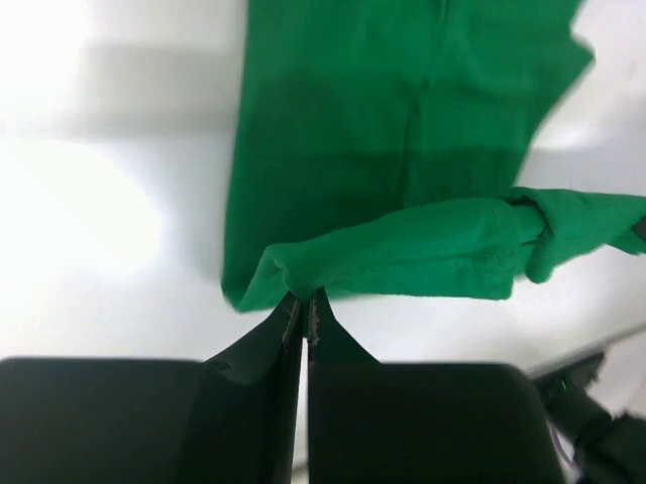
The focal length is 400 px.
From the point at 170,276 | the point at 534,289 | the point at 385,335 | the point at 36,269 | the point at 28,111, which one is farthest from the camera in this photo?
the point at 534,289

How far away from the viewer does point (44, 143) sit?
0.164 metres

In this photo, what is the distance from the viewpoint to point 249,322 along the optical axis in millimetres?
256

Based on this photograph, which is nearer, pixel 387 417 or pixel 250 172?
pixel 387 417

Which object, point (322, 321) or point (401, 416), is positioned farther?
point (322, 321)

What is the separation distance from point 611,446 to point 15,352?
1.831ft

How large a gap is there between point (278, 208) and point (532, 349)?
37.9 cm

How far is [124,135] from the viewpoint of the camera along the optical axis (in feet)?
0.572

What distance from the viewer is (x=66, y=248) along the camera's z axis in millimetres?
187

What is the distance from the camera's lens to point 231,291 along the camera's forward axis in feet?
0.765

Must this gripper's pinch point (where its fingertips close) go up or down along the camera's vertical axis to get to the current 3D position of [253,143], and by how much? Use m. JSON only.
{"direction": "up", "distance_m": 0.067}

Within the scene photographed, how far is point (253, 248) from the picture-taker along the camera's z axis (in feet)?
0.725

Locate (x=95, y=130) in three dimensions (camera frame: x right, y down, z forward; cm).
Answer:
(-9.8, -5.0, 16.9)

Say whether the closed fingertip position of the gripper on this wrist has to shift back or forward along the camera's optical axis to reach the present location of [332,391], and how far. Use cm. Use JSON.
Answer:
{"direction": "back", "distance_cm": 11.7}

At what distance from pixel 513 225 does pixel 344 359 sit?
5.99 inches

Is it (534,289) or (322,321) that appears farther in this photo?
(534,289)

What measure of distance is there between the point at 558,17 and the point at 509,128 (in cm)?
6.9

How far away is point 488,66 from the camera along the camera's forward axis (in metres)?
0.230

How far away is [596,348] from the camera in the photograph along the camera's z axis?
1.733 ft

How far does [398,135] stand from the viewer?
22.8cm

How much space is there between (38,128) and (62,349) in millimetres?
118

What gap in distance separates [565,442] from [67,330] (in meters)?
0.559

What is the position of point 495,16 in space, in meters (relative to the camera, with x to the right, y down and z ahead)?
(0.097, -0.129, 0.221)

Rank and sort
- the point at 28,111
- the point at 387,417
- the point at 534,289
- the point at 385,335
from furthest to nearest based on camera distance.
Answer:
the point at 534,289, the point at 385,335, the point at 28,111, the point at 387,417

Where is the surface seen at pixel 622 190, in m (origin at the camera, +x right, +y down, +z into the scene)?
(0.280, -0.052, 0.367)

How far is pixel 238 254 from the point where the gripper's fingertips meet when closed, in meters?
0.084

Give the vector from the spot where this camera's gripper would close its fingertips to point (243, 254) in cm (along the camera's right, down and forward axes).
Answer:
(-3.8, -1.2, 7.2)
